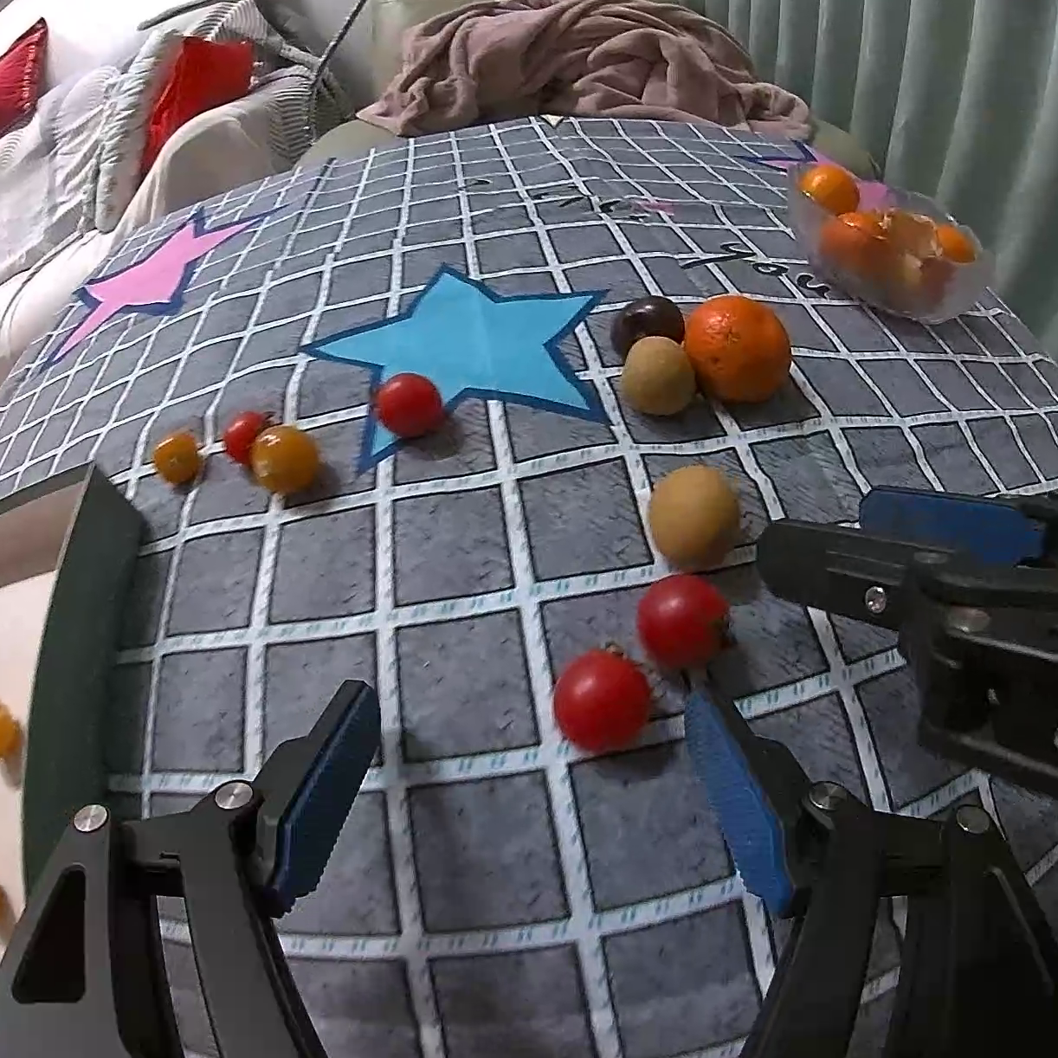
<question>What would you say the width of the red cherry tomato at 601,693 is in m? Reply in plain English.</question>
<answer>0.021 m or so.</answer>
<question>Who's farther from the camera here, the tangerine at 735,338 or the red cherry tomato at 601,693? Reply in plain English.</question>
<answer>The tangerine, by depth.</answer>
